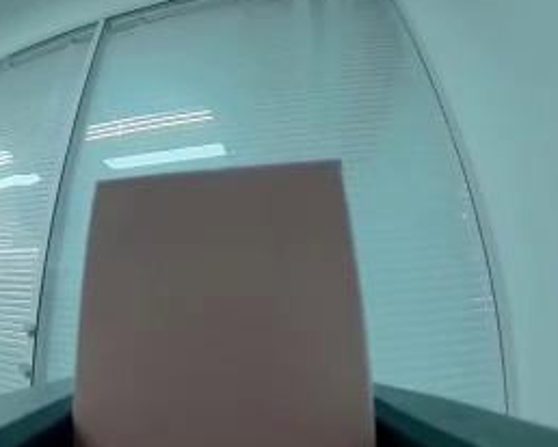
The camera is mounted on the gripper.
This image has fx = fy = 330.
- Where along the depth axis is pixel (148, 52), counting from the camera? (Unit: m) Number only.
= 0.985
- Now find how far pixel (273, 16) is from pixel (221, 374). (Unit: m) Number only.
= 1.166
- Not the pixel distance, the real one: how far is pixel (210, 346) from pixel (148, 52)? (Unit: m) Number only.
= 1.182
